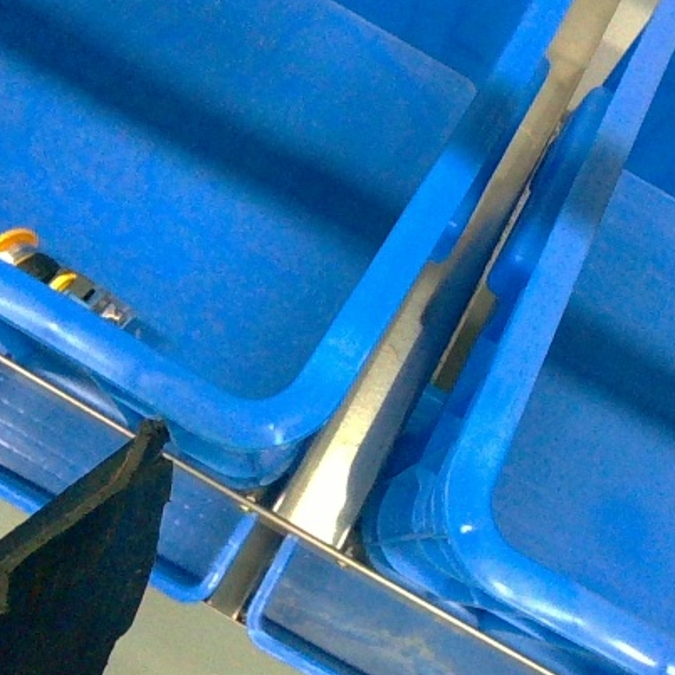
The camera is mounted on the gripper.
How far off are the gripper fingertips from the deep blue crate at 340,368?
~100 millimeters
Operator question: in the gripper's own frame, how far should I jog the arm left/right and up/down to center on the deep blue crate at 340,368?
left: 23 millimeters, then down: 45 millimeters
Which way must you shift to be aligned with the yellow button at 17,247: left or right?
left
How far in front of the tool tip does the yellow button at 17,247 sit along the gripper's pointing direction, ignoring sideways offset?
~233 millimeters
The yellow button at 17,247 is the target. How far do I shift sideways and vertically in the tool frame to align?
left: 201 millimeters, then down: 75 millimeters
